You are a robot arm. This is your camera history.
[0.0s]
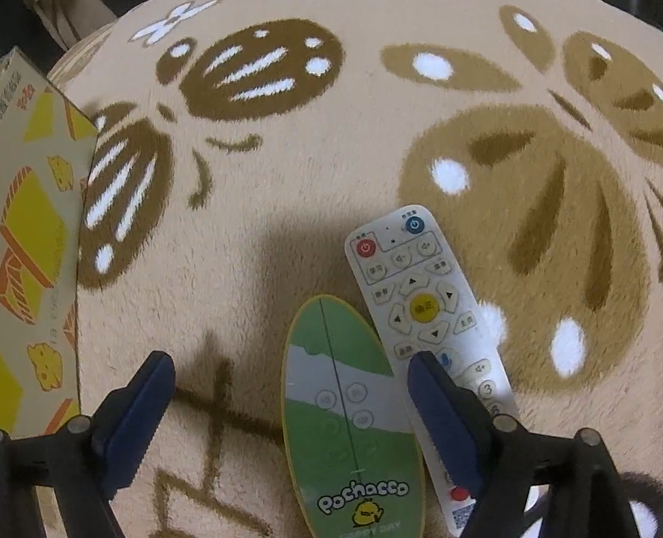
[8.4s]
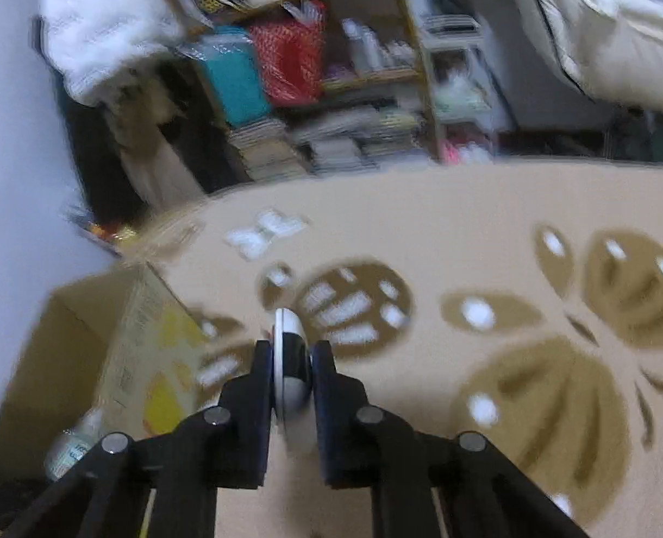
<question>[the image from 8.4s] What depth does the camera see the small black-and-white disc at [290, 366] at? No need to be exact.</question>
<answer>Somewhere near 11 cm.</answer>
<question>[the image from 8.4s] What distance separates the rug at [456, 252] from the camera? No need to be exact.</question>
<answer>Maybe 32 cm.</answer>
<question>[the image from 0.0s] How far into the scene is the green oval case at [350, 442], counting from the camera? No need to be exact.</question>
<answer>Roughly 13 cm.</answer>
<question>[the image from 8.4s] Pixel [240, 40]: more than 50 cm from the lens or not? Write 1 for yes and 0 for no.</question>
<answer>1</answer>
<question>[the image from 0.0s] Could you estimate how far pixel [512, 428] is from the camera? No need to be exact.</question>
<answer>Roughly 7 cm.</answer>
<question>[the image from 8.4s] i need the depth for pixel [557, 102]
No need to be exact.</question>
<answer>About 102 cm.</answer>
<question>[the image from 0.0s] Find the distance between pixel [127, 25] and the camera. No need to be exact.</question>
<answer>29 cm or so.</answer>
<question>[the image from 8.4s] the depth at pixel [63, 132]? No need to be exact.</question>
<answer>The depth is 89 cm.</answer>
